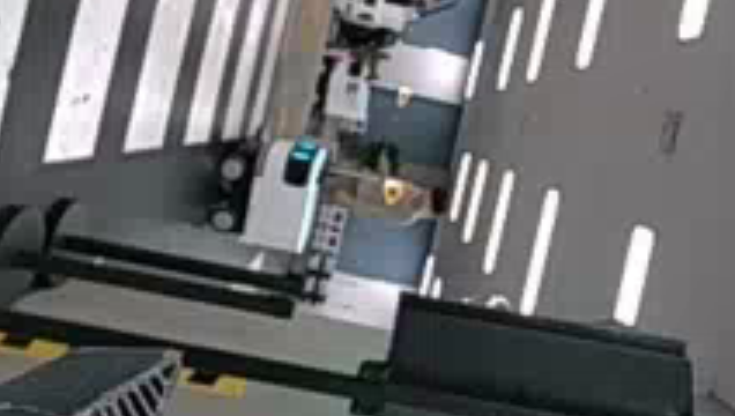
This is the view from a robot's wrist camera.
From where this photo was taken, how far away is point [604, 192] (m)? 4.844 m
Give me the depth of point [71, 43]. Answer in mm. 2355 mm
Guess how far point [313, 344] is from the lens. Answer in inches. 98.8 in
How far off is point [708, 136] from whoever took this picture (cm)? 355.1 cm
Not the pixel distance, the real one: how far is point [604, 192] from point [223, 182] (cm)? 249.7 cm
